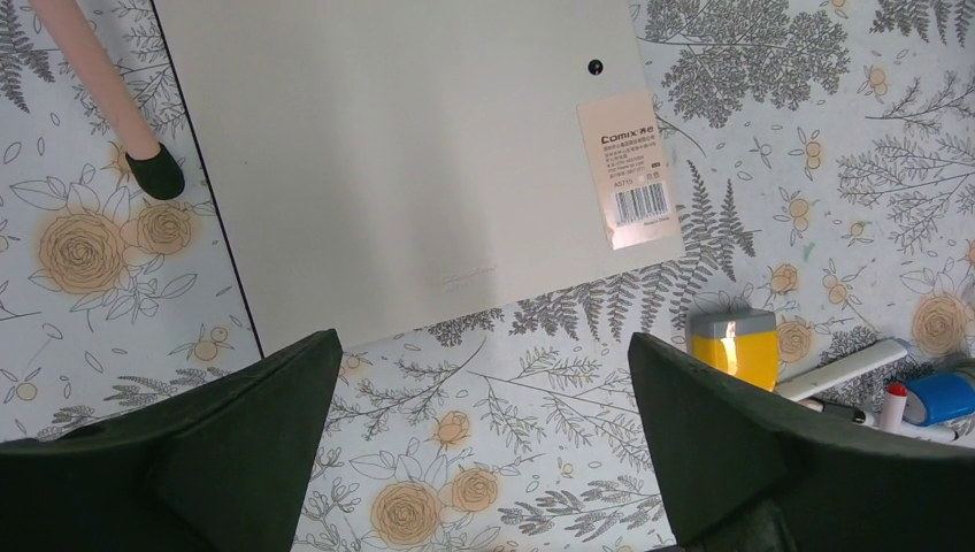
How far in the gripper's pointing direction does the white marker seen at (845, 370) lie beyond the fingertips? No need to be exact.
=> 3 inches
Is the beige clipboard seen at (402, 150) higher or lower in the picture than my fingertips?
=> higher
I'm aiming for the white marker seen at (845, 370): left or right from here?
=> right
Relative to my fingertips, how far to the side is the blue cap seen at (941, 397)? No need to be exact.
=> right 11 inches
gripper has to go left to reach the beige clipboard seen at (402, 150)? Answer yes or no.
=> yes
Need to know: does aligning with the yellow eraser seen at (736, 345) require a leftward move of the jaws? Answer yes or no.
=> no
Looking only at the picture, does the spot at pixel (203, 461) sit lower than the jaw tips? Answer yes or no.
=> yes
